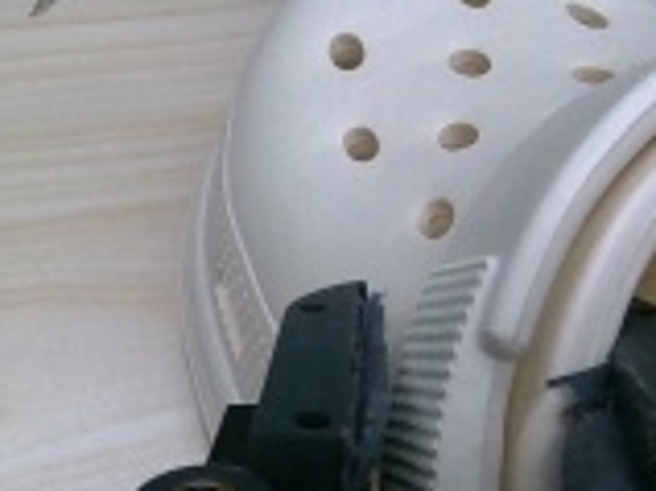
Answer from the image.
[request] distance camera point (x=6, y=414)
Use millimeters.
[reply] Somewhere near 185mm.
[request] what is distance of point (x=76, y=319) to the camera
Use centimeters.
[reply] 20cm.
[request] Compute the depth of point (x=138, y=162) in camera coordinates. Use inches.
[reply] Approximately 9in.
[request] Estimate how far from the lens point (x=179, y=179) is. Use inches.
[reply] Roughly 9in from the viewpoint.
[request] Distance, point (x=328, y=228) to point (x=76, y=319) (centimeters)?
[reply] Around 8cm.
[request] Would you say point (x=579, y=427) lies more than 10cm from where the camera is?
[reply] no
